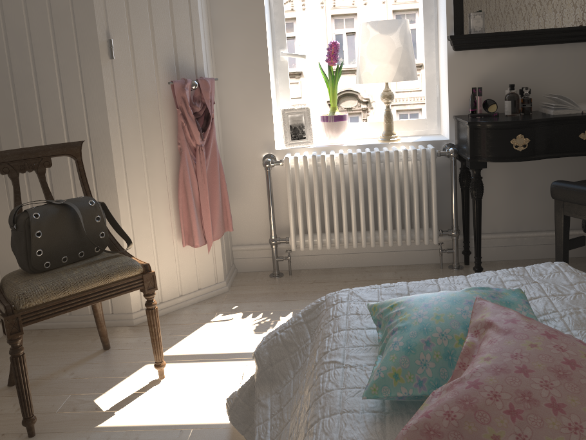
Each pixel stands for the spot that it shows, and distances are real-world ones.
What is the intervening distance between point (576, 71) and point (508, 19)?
1.49 feet

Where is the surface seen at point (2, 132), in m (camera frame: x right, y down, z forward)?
(-1.30, -0.39, 2.54)

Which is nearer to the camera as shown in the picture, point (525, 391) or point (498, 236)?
point (525, 391)

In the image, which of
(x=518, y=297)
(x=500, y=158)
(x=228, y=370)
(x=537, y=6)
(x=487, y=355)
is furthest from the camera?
(x=537, y=6)

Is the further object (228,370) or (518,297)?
(228,370)

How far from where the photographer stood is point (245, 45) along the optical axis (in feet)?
9.80

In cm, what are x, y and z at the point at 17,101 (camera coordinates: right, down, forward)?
(-122, -53, 250)

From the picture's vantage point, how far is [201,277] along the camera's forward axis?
9.65 ft

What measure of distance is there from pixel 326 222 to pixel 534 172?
1.16m

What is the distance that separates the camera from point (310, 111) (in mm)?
3157

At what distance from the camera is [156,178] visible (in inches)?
106

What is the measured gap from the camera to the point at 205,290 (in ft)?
9.71

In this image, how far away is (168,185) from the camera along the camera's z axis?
2742mm

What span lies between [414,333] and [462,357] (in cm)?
13

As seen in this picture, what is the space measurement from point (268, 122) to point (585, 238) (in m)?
1.65

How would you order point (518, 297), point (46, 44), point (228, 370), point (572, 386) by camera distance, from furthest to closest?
point (46, 44) → point (228, 370) → point (518, 297) → point (572, 386)

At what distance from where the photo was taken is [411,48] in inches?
116

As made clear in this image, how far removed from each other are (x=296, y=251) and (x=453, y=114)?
3.78 ft

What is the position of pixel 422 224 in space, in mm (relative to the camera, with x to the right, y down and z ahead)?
(701, 23, 3089)

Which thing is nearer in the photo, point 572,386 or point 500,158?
point 572,386

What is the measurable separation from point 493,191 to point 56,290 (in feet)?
7.37

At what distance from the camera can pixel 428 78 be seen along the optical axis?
10.5 feet

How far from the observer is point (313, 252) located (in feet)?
10.7
